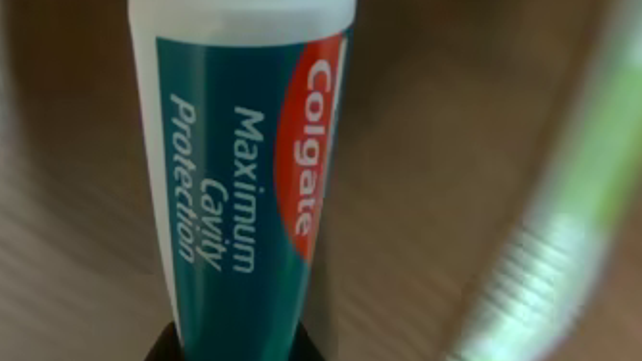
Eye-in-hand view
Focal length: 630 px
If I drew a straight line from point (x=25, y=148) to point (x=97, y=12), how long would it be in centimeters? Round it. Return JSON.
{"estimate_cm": 3}
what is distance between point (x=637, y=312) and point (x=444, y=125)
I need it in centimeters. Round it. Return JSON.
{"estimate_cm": 9}
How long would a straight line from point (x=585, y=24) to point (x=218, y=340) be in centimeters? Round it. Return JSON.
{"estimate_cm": 10}
